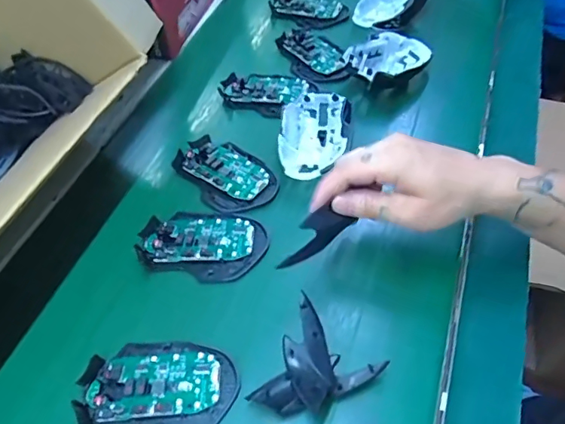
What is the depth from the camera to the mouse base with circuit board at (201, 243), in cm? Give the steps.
Opposite edges: (134, 244), (266, 253)
Real size parallel to the image plane ≈ 12.2 cm
Size in the image = √((266 - 134)² + (253 - 244)²) = 132 px
Focal length ≈ 480 px
Depth = focal length · real size / size in the image = 480 · 12.2 / 132 = 44.4 cm
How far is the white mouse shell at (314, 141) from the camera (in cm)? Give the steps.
Opposite edges: (312, 92), (312, 179)
Real size parallel to the image plane ≈ 9.0 cm
Size in the image = 179 - 92 = 87 px
Depth = focal length · real size / size in the image = 480 · 9.0 / 87 = 49.7 cm
